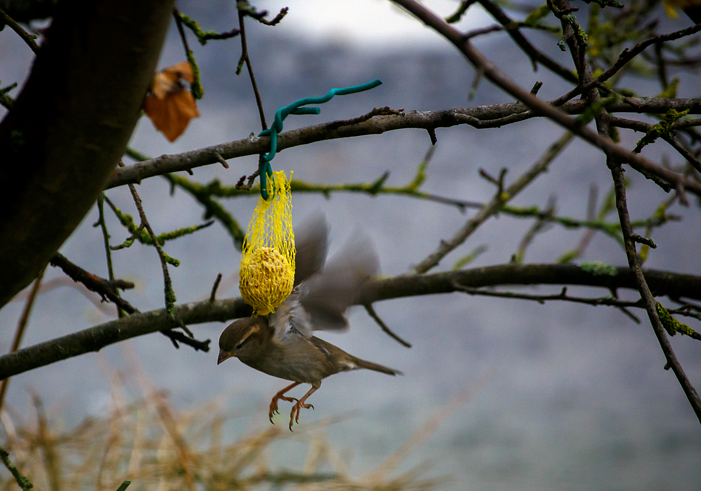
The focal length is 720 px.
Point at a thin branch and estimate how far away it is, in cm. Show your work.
Position in the image: (550, 297)
Edge pixels: (455, 287), (644, 306)
Size in pixels = sqrt((644 - 455)^2 + (306 - 287)^2) = 190 px
Physical size: about 16.1 cm
Distance = focal length * physical size / size in pixels = 720 * 16.1 / 190 = 61.0 cm
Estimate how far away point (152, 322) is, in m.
0.58
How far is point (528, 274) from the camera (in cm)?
70.6
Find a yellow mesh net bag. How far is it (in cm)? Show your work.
Position in the image: (269, 249)
Edge pixels: (261, 313), (279, 170)
Size in pixels = sqrt((279 - 261)^2 + (313 - 170)^2) = 144 px
Physical size: about 10.6 cm
Distance = focal length * physical size / size in pixels = 720 * 10.6 / 144 = 53.0 cm
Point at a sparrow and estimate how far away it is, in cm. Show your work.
Position in the image: (307, 316)
Edge pixels: (269, 415), (359, 232)
Size in pixels = sqrt((359 - 269)^2 + (415 - 232)^2) = 204 px
Physical size: about 16.5 cm
Distance = focal length * physical size / size in pixels = 720 * 16.5 / 204 = 58.2 cm
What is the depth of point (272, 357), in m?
0.60
